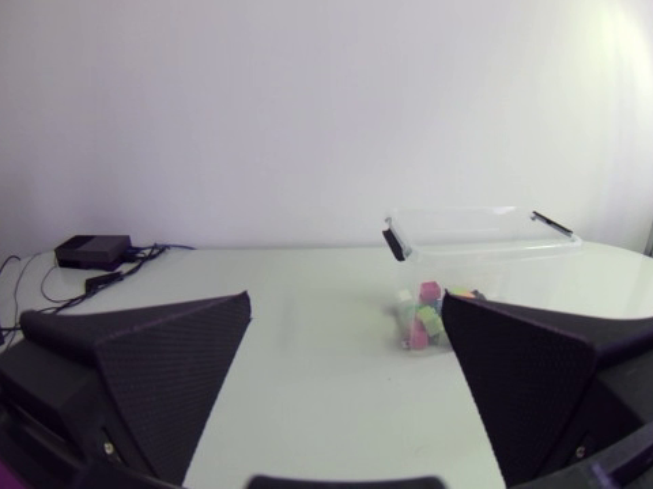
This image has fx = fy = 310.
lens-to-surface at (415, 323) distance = 15.4in.
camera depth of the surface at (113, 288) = 22.9in.
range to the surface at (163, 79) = 24.4in.
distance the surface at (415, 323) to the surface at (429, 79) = 22.6in.
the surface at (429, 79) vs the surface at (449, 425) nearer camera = The surface at (449, 425).
